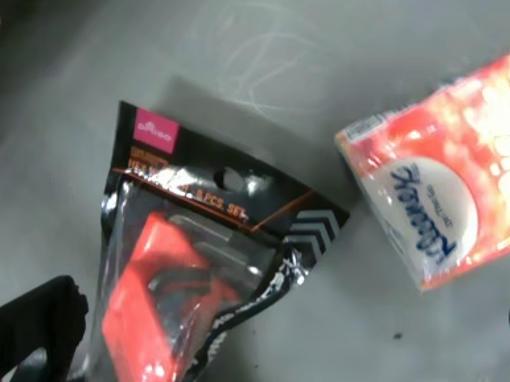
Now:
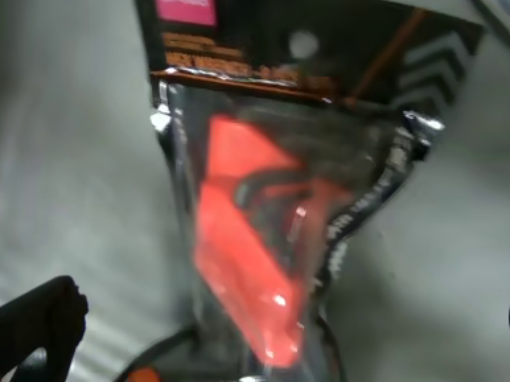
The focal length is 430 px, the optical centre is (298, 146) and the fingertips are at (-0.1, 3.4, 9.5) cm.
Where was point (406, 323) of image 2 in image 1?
out of view
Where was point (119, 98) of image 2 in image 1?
[79, 176]
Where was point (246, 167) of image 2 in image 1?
[165, 260]
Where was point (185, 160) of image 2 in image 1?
[119, 243]
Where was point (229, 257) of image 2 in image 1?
[130, 328]
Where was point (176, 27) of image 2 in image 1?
[143, 146]
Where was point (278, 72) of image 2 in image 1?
[208, 195]
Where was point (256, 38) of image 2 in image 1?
[199, 170]
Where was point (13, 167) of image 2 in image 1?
out of view
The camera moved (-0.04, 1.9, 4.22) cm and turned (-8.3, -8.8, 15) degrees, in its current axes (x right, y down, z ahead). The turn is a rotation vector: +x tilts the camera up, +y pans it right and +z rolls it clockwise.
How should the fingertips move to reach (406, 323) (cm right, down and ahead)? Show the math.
Same point in image 1: out of view, so can't triangulate
Depth by eye ≈ 13.9 cm
Right of the camera = (x - centre x) · depth / focal length = (406 - 298) · 13.9 / 430 = 3.5 cm
Down from the camera = (y - centre y) · depth / focal length = (323 - 146) · 13.9 / 430 = 5.7 cm
From the fingertips = (right, down, depth) - fingertips = (3.5, 5.7, 13.9) - (-0.1, 3.4, 9.5) = (3.6, 2.3, 4.4) cm
Between the fingers? no
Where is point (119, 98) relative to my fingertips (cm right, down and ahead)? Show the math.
Same point in image 1: (79, 176)
Lens distortion: small
With the camera's turn undone = (79, 176) rotated by (8.3, 8.8, -15) degrees = (164, 158)
Shift in y = 158 - 98 = 60 px
Pixels from centre = 158 - 146 = 12 px
Depth = (focal length · move down - pixels from centre · move ahead) / shift = (430 · 1.9 - 12 · 4.22) / 60 = (817 - 50.64) / 60 = 766.36 / 60 = 12.8 cm
Right of the camera = (x - centre x) · depth / focal length = (119 - 298) · 12.8 / 430 = -5.3 cm
Down from the camera = (y - centre y) · depth / focal length = (98 - 146) · 12.8 / 430 = -1.4 cm
From the fingertips = (right, down, depth) - fingertips = (-5.3, -1.4, 12.8) - (-0.1, 3.4, 9.5) = (-5.2, -4.8, 3.3) cm
Between the fingers? no
